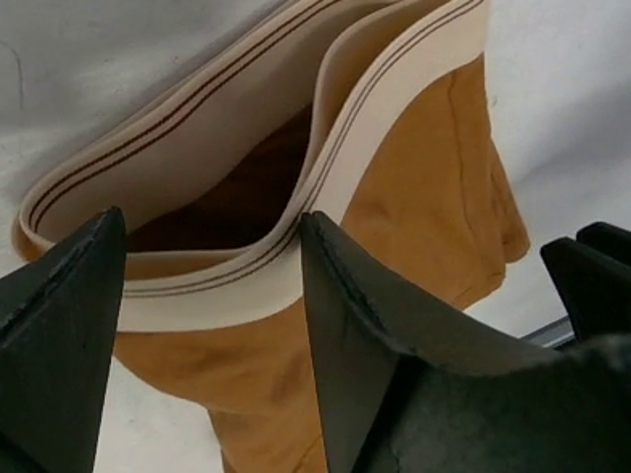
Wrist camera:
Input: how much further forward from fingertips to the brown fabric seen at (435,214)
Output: 5.4 centimeters
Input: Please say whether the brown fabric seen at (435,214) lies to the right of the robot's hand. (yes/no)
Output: Yes
